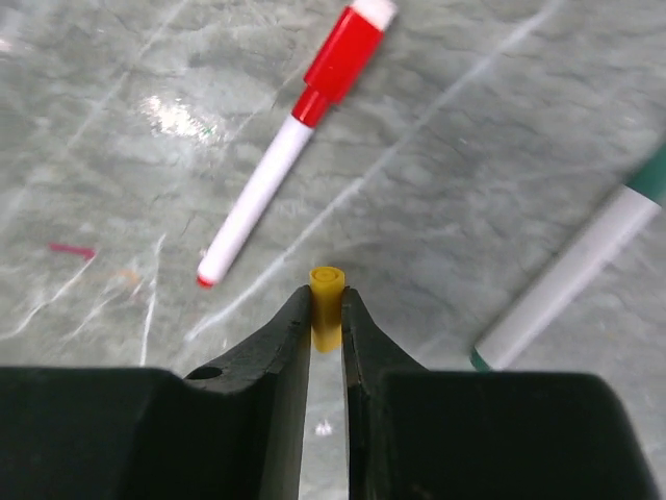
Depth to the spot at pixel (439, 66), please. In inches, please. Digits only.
5.0
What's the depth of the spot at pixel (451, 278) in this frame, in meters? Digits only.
0.164
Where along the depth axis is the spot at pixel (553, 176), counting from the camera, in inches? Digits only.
5.7
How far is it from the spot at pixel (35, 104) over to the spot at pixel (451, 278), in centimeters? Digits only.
15.6
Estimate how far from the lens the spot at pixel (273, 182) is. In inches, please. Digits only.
5.3
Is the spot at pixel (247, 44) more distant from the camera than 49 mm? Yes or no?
yes
